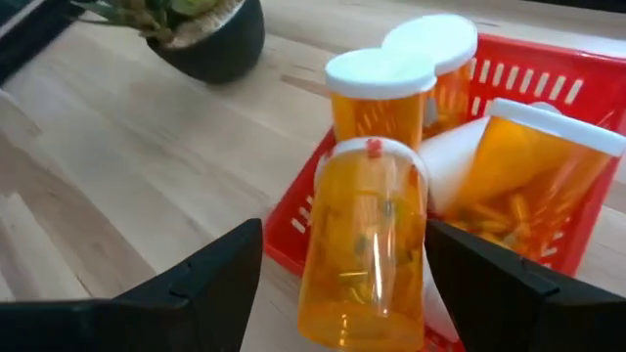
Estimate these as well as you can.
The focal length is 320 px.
How far must the arm move sideways so the gripper is aligned with the red basket near (534, 72)? right 103 mm
How far must the arm move sideways so the gripper is aligned with the dark pot near (200, 35)? left 101 mm
Give me the range from the camera to the dark pot near (200, 35). roughly 238 mm
How much does the wrist need to advance for the fingertips to be even with the red basket near (534, 72)? roughly 78 mm
up or down in the cam view to aim at the dark pot near (200, 35) up
